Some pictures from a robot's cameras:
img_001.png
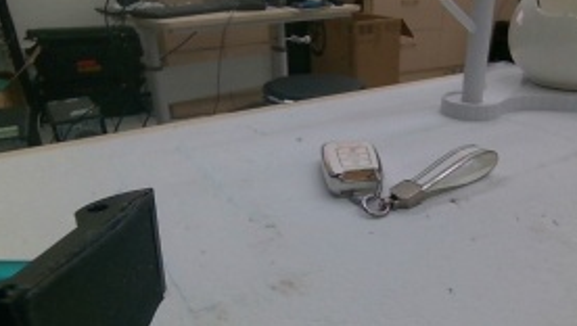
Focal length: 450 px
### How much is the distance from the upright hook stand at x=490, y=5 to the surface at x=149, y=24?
122.6 centimetres

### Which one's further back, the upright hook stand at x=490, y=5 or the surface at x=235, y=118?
It's the surface at x=235, y=118.

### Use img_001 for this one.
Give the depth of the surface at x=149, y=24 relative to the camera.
Estimated at 143.4 centimetres.

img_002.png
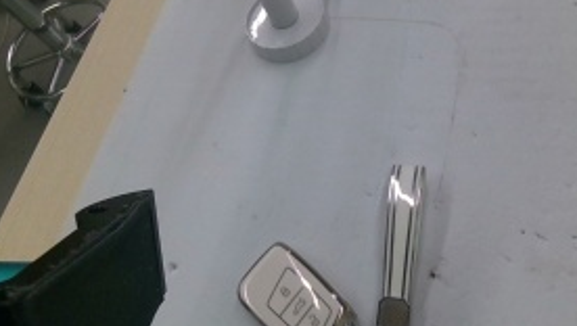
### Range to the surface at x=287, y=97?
Around 31.0 centimetres.

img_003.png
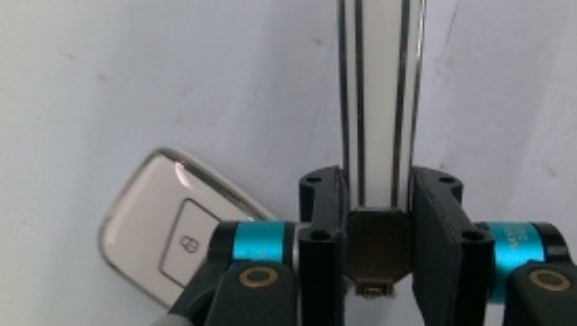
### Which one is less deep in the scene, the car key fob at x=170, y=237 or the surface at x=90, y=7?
The closer one is the car key fob at x=170, y=237.

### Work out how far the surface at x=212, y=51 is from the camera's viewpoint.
The camera is 14.6 centimetres from the surface at x=212, y=51.

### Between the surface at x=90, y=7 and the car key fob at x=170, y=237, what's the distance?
Approximately 8.0 centimetres.

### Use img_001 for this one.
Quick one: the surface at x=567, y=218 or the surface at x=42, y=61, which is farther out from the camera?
The surface at x=42, y=61 is more distant.

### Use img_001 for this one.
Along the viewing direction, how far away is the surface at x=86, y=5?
The surface at x=86, y=5 sits about 229.8 centimetres away.

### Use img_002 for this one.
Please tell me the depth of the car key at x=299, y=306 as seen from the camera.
I'd say 22.5 centimetres.

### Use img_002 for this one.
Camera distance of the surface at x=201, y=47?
Maybe 35.4 centimetres.

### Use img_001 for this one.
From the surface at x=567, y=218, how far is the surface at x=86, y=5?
They're about 246.6 centimetres apart.

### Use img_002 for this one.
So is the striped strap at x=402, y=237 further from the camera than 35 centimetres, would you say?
No

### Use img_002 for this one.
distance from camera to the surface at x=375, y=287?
The camera is 23.3 centimetres from the surface at x=375, y=287.

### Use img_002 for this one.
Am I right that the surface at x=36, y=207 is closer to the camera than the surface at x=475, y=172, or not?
No

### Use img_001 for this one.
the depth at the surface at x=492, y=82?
Depth: 51.9 centimetres.

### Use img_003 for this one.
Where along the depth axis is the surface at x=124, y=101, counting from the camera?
14.9 centimetres or so.

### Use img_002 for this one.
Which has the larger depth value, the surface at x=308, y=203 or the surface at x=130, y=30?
Farther: the surface at x=130, y=30

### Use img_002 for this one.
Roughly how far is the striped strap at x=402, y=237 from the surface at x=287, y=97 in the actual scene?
I'd say 13.0 centimetres.

